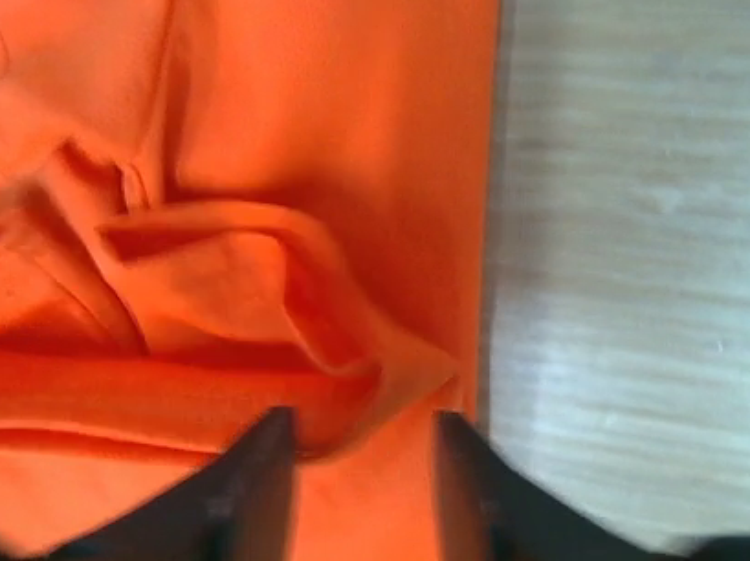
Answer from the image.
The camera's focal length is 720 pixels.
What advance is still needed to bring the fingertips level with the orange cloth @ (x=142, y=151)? 56 mm
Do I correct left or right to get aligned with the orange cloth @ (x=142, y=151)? left
